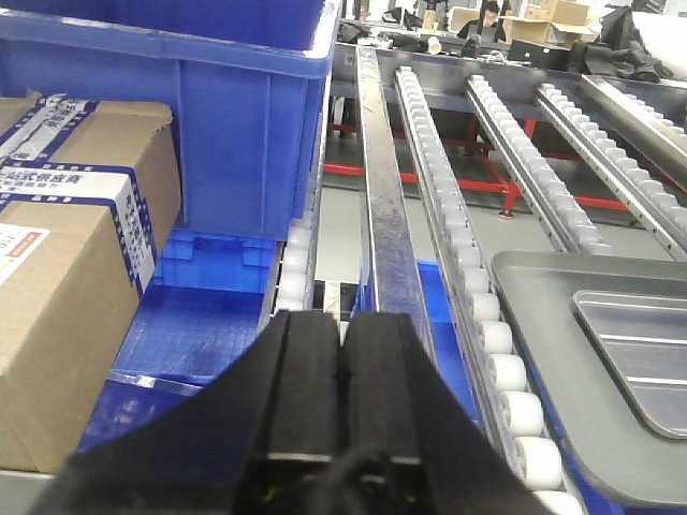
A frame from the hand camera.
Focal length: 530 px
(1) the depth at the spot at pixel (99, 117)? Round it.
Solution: 38 centimetres.
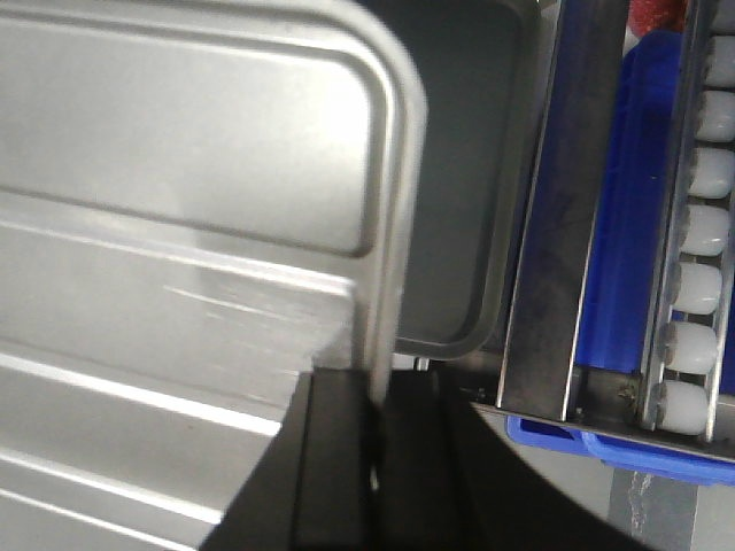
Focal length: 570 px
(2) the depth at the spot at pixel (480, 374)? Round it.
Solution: 37 centimetres.
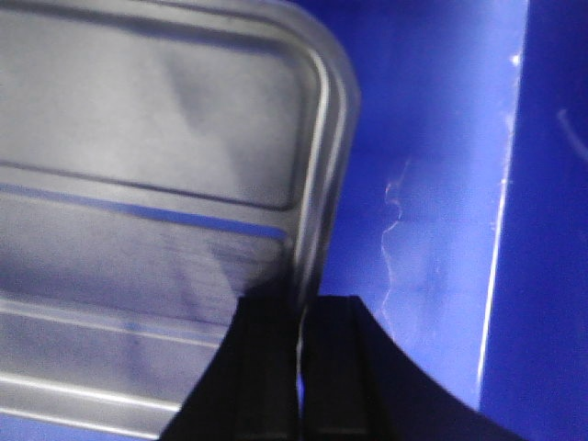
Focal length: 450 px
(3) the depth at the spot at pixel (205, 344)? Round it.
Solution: 13 centimetres.
